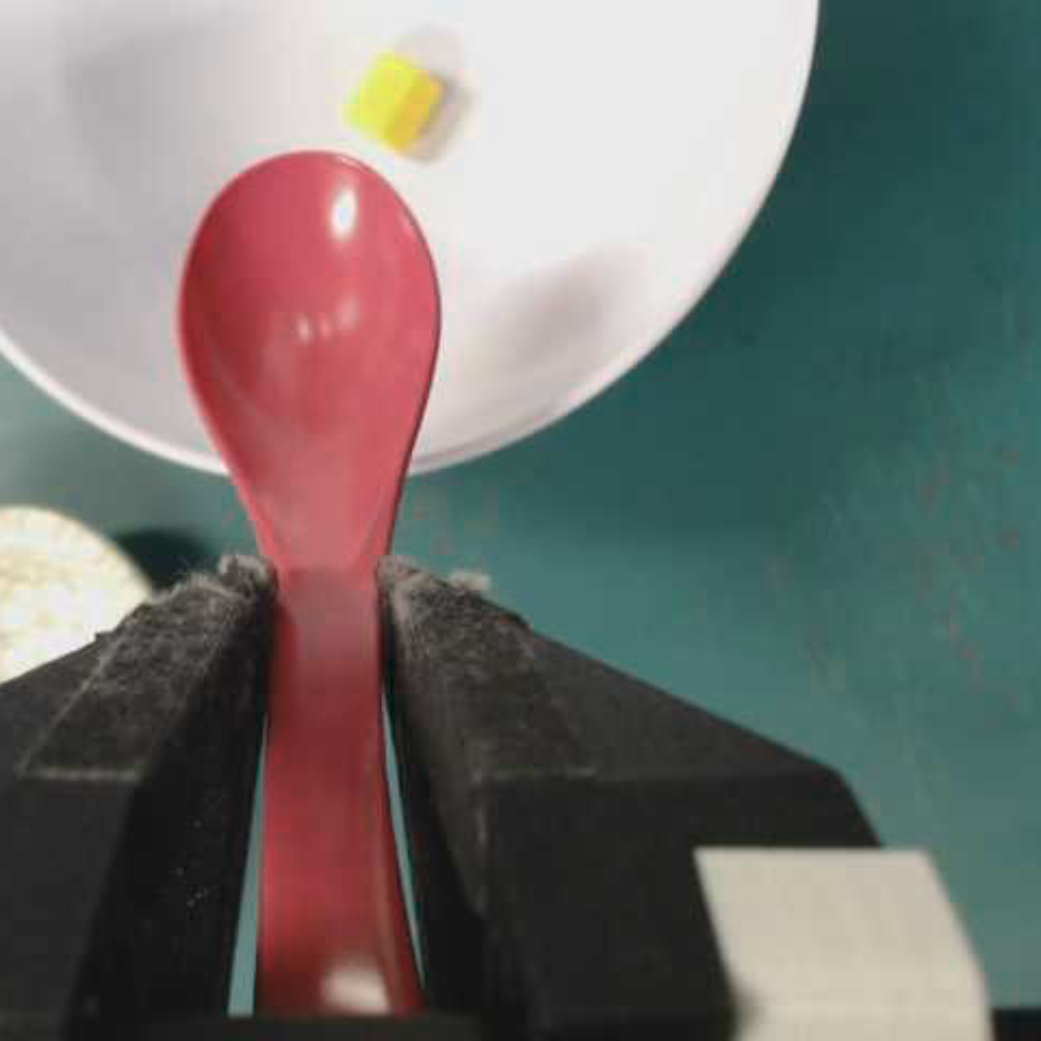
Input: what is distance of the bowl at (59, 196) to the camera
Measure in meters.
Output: 0.258 m, roughly.
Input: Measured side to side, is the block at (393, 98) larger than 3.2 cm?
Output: No
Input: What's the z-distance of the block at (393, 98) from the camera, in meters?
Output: That's 0.259 m.
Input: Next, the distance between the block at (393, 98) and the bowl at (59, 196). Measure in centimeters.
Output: 6.4 cm
